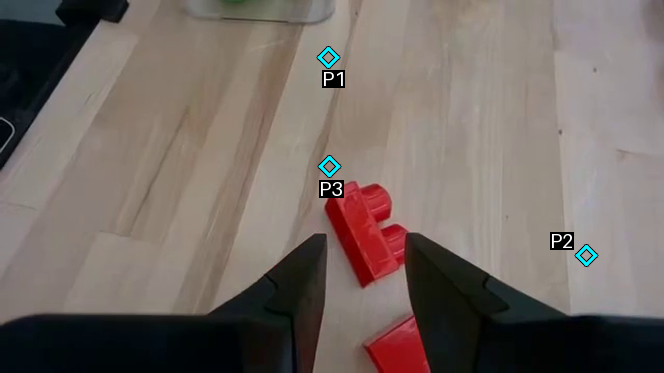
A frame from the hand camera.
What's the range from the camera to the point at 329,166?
Approx. 25.9 centimeters
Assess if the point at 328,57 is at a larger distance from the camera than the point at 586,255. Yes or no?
Yes
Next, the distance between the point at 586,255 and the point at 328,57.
Approx. 25.8 centimeters
